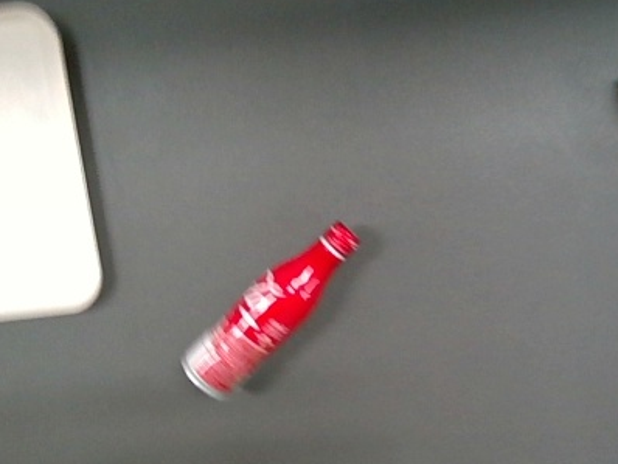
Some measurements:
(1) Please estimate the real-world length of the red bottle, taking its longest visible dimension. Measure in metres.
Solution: 0.186
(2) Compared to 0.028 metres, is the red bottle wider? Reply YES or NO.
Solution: YES.
